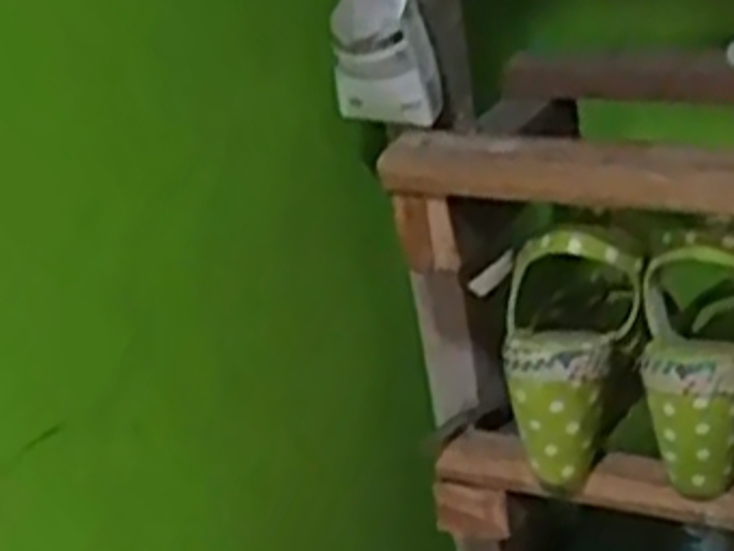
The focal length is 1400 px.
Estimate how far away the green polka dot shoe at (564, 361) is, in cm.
79.6
